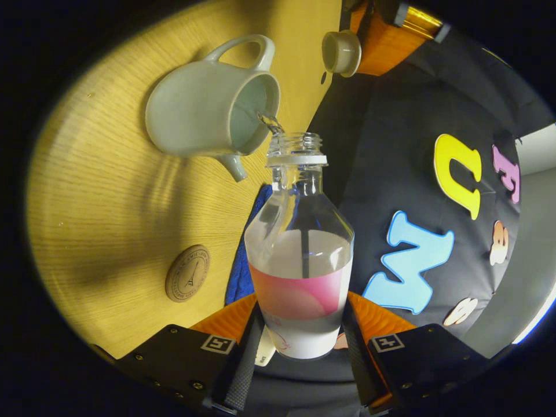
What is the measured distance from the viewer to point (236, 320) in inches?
3.42

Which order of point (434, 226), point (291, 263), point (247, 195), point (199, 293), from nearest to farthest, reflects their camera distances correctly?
1. point (291, 263)
2. point (199, 293)
3. point (247, 195)
4. point (434, 226)

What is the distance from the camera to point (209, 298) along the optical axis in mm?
299

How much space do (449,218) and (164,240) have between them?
767 mm

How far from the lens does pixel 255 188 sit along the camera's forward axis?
0.360 m

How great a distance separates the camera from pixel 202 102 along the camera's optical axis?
8.2cm

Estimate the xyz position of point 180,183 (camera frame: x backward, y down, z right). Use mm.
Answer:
(-168, -28, -100)

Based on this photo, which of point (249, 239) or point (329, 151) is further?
point (329, 151)

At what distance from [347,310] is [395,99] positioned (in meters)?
0.848

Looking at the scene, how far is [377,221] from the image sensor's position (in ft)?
1.629

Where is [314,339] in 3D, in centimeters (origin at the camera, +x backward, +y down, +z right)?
(-8.8, 9.4, 2.0)

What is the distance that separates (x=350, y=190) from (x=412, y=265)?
1.160ft

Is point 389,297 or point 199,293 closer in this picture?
point 199,293

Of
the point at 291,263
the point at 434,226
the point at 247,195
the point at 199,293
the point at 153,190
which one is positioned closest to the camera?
the point at 291,263

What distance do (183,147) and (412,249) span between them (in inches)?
25.01

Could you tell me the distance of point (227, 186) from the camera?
0.854 feet

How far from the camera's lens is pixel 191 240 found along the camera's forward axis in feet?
0.698

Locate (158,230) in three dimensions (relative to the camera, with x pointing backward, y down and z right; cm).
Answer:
(-15.4, 2.3, -11.9)

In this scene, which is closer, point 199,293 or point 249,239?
point 249,239

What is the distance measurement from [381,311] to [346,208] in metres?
0.466

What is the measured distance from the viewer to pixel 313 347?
93mm

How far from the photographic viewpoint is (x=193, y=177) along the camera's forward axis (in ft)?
0.602

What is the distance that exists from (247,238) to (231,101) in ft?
0.266
